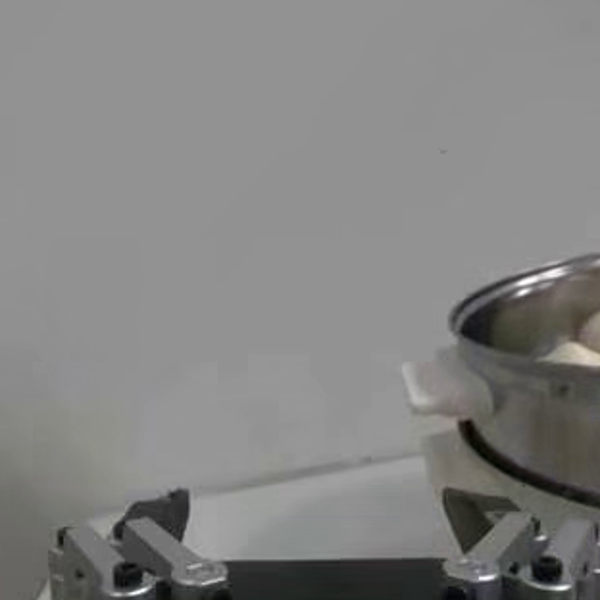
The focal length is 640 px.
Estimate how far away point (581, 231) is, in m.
0.672
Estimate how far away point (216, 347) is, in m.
0.715
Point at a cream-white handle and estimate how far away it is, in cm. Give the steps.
Position in the image: (447, 393)
Opposite edges: (408, 393), (478, 378)
Apparent size = √((478 − 408)² + (393 − 378)²) = 72 px
Physical size ≈ 4.1 cm
Depth = focal length × physical size / apparent size = 640 × 4.1 / 72 = 36.4 cm
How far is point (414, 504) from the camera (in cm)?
63.5
